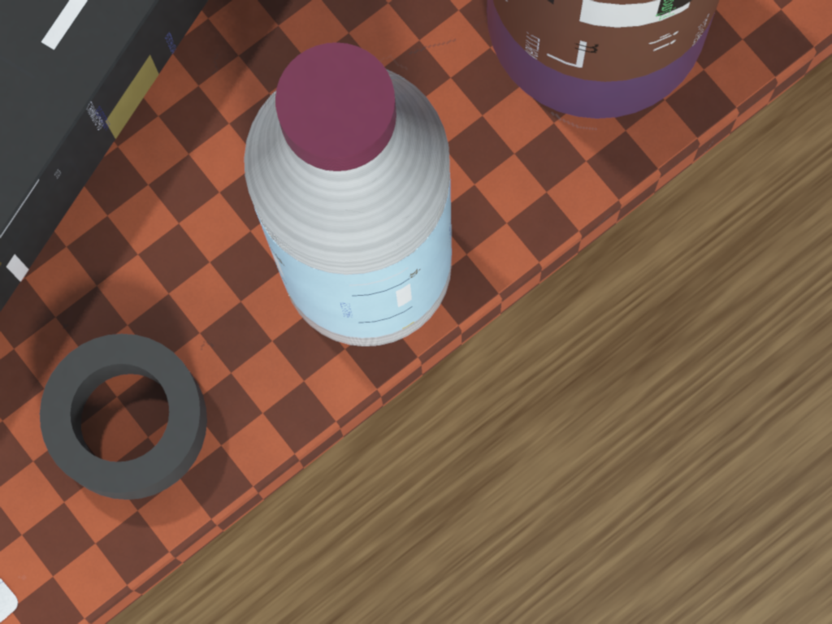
Out of the bottle located at [353, 195] and the point at [120, 254], which is closer in?
The bottle located at [353, 195].
Out of the point at [297, 99] and the point at [573, 414], which is closer in?
The point at [297, 99].
Out of the point at [438, 202] and the point at [783, 174], which is closer in?
The point at [438, 202].
